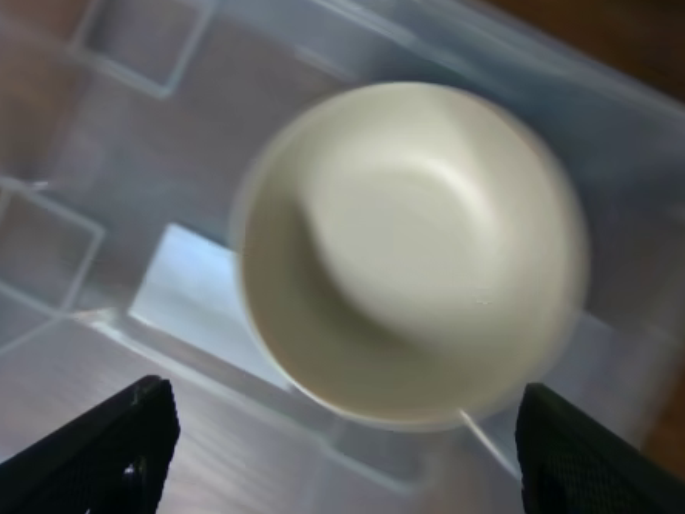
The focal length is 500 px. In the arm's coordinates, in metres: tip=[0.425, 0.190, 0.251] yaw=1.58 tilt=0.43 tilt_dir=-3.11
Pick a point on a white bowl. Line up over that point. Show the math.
White bowl: pixel (408, 236)
Going straight down, the gripper lands at: (346, 293)
Offset right in the image ~ 0.038 m
Offset up in the image ~ 0.036 m
Image right, in the arm's axes = (cos(yaw), sin(yaw)) = (cos(1.58), sin(1.58)) = (-0.009, 1.000)
Image up, in the arm's axes = (-sin(yaw), cos(yaw)) = (-1.000, -0.009)
Move = offset right * image right + offset up * image up = 0.038 * (-0.009, 1.000) + 0.036 * (-1.000, -0.009) = (-0.036, 0.038) m
Goal = tip + move = (0.425, 0.190) + (-0.036, 0.038) = (0.389, 0.228) m
Distance to move = sqrt((-0.036)**2 + 0.038**2) = 0.052 m
Lined up to begin with (within 0.02 m)? 0.052 >= 0.02, so no
